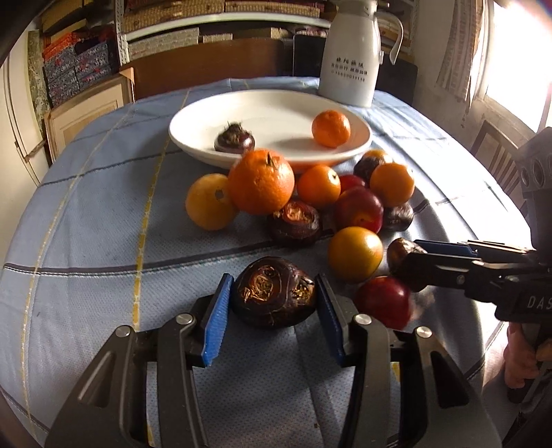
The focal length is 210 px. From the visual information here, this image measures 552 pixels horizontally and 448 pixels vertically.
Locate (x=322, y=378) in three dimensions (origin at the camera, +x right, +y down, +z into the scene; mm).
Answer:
(28, 87, 96)

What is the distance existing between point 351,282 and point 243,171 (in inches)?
3.79

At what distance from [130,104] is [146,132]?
297mm

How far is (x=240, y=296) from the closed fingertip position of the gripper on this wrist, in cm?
3.1

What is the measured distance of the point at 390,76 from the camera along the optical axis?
0.994m

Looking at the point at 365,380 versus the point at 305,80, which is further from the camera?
the point at 305,80

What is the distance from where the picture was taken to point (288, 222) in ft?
0.478

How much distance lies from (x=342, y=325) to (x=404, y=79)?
1666 millimetres

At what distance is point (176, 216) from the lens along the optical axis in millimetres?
171

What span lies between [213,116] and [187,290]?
259 mm

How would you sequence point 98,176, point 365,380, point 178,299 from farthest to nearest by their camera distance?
point 98,176 > point 178,299 > point 365,380

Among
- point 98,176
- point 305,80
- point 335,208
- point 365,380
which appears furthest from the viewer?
point 305,80

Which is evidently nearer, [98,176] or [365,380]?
[365,380]

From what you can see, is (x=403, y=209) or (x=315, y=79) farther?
(x=315, y=79)

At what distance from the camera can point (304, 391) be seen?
0.300 ft

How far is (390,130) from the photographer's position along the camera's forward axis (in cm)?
33.1

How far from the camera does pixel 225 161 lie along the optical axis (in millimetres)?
165

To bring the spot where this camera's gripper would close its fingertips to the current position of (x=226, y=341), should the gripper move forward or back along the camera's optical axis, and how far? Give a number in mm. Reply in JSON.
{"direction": "back", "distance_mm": 21}

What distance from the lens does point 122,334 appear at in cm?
6.1

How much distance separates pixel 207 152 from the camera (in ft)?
0.544

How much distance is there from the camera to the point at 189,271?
5.46 inches

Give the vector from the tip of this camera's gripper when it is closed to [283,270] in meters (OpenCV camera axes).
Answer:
(0.006, -0.012, -0.020)

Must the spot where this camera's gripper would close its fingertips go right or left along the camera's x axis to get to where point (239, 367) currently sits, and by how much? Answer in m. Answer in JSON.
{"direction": "left", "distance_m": 0.018}

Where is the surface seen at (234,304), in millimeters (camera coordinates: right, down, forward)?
(-20, 41, 106)

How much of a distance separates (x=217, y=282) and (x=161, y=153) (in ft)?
0.662

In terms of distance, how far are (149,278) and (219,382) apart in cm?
8.7

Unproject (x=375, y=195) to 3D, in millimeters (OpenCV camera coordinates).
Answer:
(76, -23, 143)
